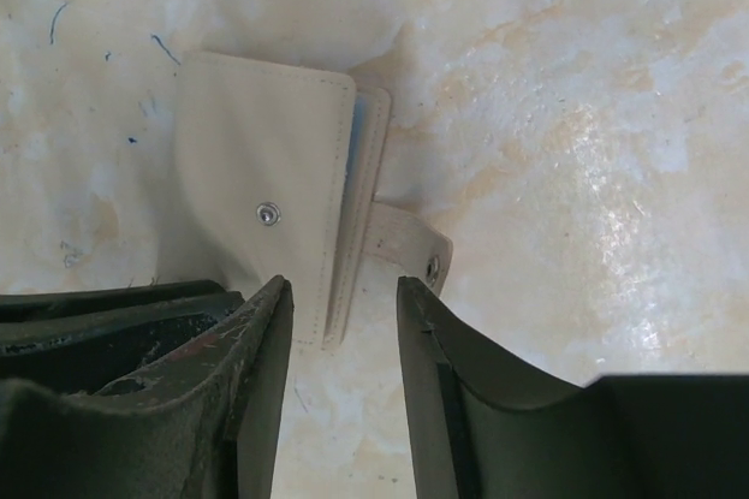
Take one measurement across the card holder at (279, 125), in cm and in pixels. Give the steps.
Physical size ≈ 10.0 cm
Edge pixels: (245, 59), (349, 308)
Size in pixels = √((349 - 245)² + (308 - 59)²) = 270 px
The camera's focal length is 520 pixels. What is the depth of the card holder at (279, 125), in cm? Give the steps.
Distance = focal length · physical size / size in pixels = 520 · 10.0 / 270 = 19.3 cm
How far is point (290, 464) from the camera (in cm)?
22.2
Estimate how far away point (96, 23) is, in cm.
21.0
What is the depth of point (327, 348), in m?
0.210
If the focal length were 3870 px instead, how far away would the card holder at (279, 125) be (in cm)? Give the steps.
Distance = focal length · physical size / size in pixels = 3870 · 10.0 / 270 = 143.3 cm
